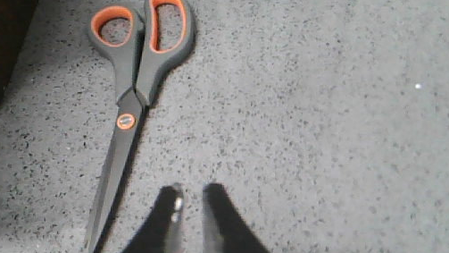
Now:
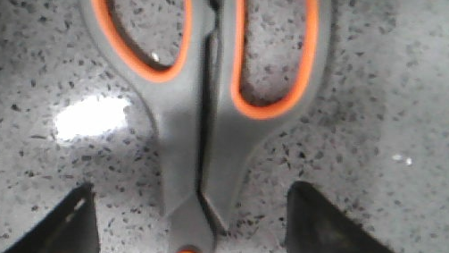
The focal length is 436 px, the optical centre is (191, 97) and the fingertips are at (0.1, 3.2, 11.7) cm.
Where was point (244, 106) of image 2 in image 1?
[155, 50]
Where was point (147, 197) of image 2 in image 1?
[109, 105]
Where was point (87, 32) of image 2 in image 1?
[88, 46]
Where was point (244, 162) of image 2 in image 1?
[156, 70]
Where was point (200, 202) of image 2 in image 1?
[134, 91]
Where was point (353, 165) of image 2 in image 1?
[215, 78]
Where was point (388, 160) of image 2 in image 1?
[232, 74]
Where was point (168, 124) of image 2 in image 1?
[120, 62]
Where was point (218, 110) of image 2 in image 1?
[143, 53]
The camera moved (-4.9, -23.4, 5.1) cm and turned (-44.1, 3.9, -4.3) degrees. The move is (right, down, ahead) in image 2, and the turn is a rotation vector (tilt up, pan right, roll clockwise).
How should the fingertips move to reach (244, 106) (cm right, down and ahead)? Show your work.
Match in image 1: (155, 50)
Lens distortion: small
Corrected for the turn = (155, 50) rotated by (44.1, -3.9, 4.3) degrees = (118, -438)
Parallax in y = -438 - 106 = -544 px
Pixels from centre = -438 - 97 = -535 px
Depth = (focal length * move down - pixels from centre * move ahead) / parallax = (436 * (-23.4) - (-535) * 5.1) / (-544) = (-10202.4 - (-2728.5)) / (-544) = -7473.9 / (-544) = 13.7 cm
Right of the camera = (x - centre x) * depth / focal length = (244 - 191) * 13.7 / 436 = 1.7 cm
Down from the camera = (y - centre y) * depth / focal length = (106 - 97) * 13.7 / 436 = 0.3 cm
From the fingertips = (right, down, depth) - fingertips = (1.7, 0.3, 13.7) - (0.1, 3.2, 11.7) = (1.6, -2.9, 2.0) cm
Would closing now pinch that exact spot? no
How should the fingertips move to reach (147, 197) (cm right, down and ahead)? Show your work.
Match in image 1: (109, 105)
Lens distortion: small
Corrected for the turn = (109, 105) rotated by (44.1, -3.9, 4.3) degrees = (55, -327)
Parallax in y = -327 - 197 = -524 px
Pixels from centre = -327 - 97 = -424 px
Depth = (focal length * move down - pixels from centre * move ahead) / parallax = (436 * (-23.4) - (-424) * 5.1) / (-524) = (-10202.4 - (-2162.4)) / (-524) = -8040 / (-524) = 15.3 cm
Right of the camera = (x - centre x) * depth / focal length = (147 - 191) * 15.3 / 436 = -1.5 cm
Down from the camera = (y - centre y) * depth / focal length = (197 - 97) * 15.3 / 436 = 3.5 cm
From the fingertips = (right, down, depth) - fingertips = (-1.5, 3.5, 15.3) - (0.1, 3.2, 11.7) = (-1.6, 0.3, 3.6) cm
Would closing now pinch that exact spot? no
